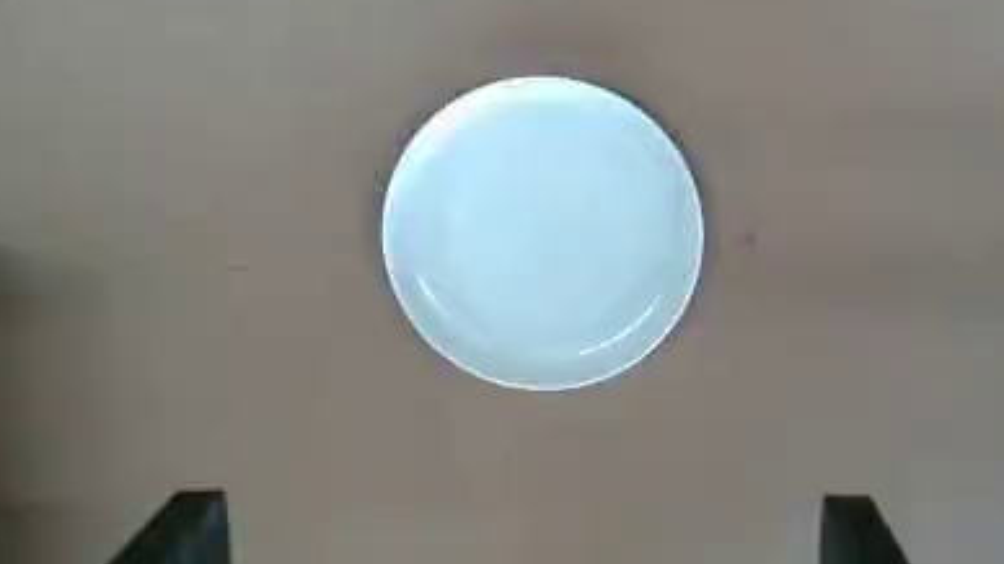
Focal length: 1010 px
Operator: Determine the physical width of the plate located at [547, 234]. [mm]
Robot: From the image, the width of the plate located at [547, 234] is estimated at 187 millimetres.
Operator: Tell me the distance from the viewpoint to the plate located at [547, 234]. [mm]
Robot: In this image, the depth of the plate located at [547, 234] is roughly 587 millimetres.
